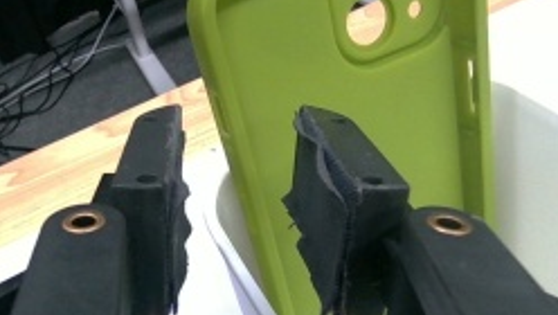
Estimate how far from the lens the case at (358, 57) is. Around 4.9in
Between point (286, 273) and point (77, 192), what's closest to the camera? Point (286, 273)
Between the case at (358, 57) and point (372, 167), what's the distance? Around 1.8in
